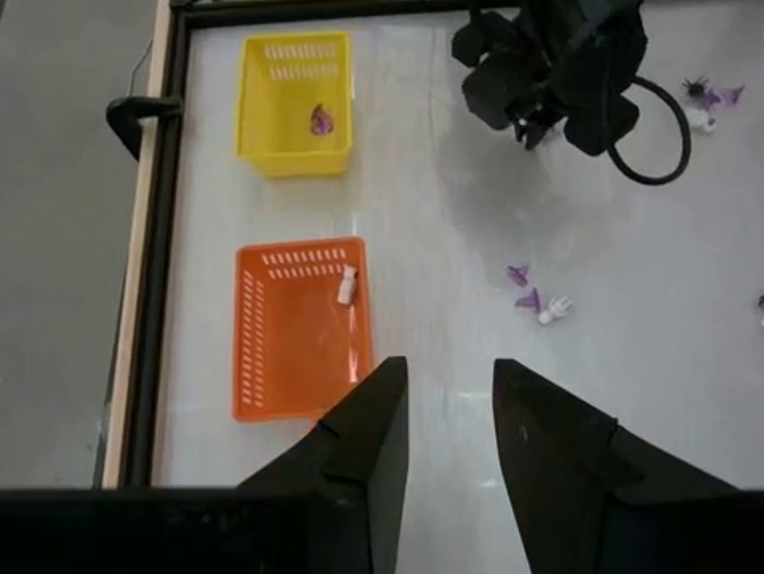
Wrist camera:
For the fingers to line up with the orange slotted rectangular plastic basket @ (301, 335), the hand should shift 10.7 cm left.
The orange slotted rectangular plastic basket @ (301, 335) appears at a camera distance of 48.4 cm.
